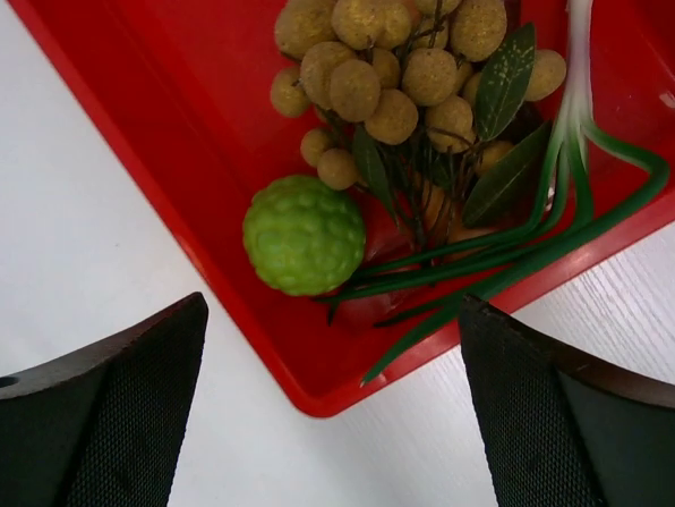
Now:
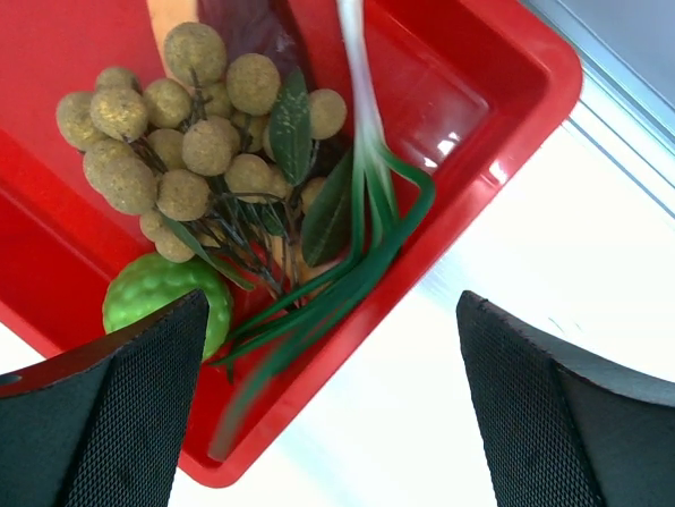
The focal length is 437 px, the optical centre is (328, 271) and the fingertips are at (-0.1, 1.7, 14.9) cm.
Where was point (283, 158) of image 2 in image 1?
[485, 110]
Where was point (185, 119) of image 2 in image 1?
[400, 45]
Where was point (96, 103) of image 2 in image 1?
[347, 1]
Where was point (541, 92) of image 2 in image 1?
out of view
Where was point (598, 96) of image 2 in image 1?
out of view
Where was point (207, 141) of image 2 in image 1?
[440, 67]
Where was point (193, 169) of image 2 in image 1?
[412, 93]
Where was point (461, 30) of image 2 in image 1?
out of view
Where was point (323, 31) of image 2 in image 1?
out of view
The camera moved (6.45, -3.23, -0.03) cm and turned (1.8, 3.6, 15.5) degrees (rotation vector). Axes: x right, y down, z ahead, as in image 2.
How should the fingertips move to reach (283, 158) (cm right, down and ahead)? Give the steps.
Same point in image 1: (485, 110)
Lens distortion: small
Without the rotation = (485, 110) rotated by (-1.8, -3.6, -15.5) degrees = (408, 97)
Disparity in x = 408 - 283 = 125 px
Pixels from centre = 408 - 328 = 80 px
Depth = (focal length × move right - pixels from centre × move ahead) / disparity = (437 × 6.45 - 80 × (-0.03)) / 125 = (2818.65 - (-2.4)) / 125 = 2821.05 / 125 = 22.6 cm
Right of the camera = (x - centre x) × depth / focal length = (283 - 328) × 22.6 / 437 = -2.3 cm
Down from the camera = (y - centre y) × depth / focal length = (158 - 271) × 22.6 / 437 = -5.8 cm
From the fingertips = (right, down, depth) - fingertips = (-2.3, -5.8, 22.6) - (-0.1, 1.7, 14.9) = (-2.2, -7.5, 7.7) cm
Would the fingertips close on that exact spot? no
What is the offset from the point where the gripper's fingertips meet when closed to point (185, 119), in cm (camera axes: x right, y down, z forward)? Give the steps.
Same point in image 1: (400, 45)
Lens distortion: small
Without the rotation = (400, 45) rotated by (-1.8, -3.6, -15.5) degrees = (312, 56)
Disparity in x = 312 - 185 = 127 px
Pixels from centre = 312 - 328 = -16 px
Depth = (focal length × move right - pixels from centre × move ahead) / disparity = (437 × 6.45 - (-16) × (-0.03)) / 127 = (2818.65 - 0.48) / 127 = 2818.17 / 127 = 22.2 cm
Right of the camera = (x - centre x) × depth / focal length = (185 - 328) × 22.2 / 437 = -7.3 cm
Down from the camera = (y - centre y) × depth / focal length = (119 - 271) × 22.2 / 437 = -7.7 cm
From the fingertips = (right, down, depth) - fingertips = (-7.3, -7.7, 22.2) - (-0.1, 1.7, 14.9) = (-7.2, -9.4, 7.3) cm
Would the fingertips close on that exact spot? no
